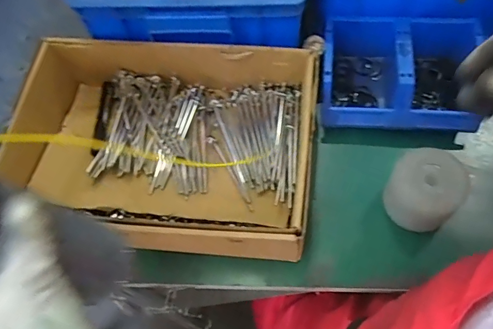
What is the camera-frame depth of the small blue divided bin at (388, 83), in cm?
57.0
